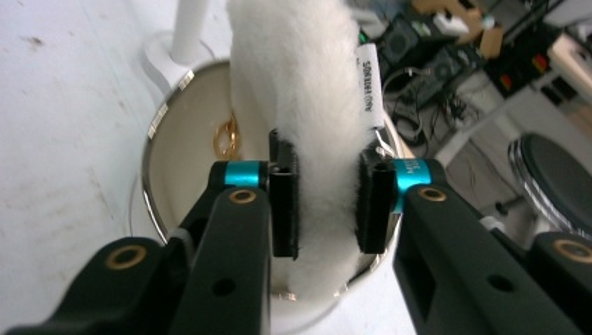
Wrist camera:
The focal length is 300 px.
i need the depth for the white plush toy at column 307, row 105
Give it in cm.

10.1 cm.

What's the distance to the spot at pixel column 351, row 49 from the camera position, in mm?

108 mm.

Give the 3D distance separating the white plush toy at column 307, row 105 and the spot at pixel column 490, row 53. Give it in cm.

247.2 cm.

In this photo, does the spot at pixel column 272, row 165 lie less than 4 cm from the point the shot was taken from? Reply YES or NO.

NO.

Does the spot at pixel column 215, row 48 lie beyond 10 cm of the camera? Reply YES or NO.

YES.

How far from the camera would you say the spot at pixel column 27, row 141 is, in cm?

18.3 cm.

